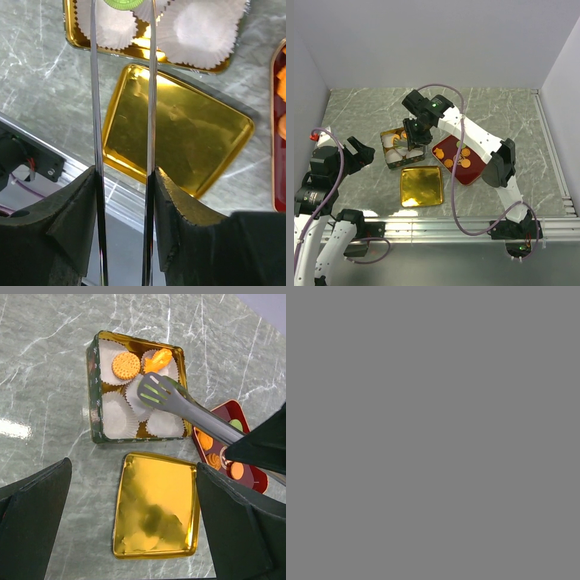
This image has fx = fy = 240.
The distance between the lens and the spot at pixel (202, 14) is 22.1 cm.
Along the viewing axis, the spot at pixel (75, 72) lies beyond the spot at pixel (237, 16) by 11.4 cm.
The estimated depth of the spot at pixel (102, 15) from the camera is 25.8 cm.
The nearer to the camera, of the spot at pixel (230, 116) and the spot at pixel (77, 146), is the spot at pixel (230, 116).
distance from the spot at pixel (77, 146) to the spot at pixel (237, 16) is roughly 30.1 cm
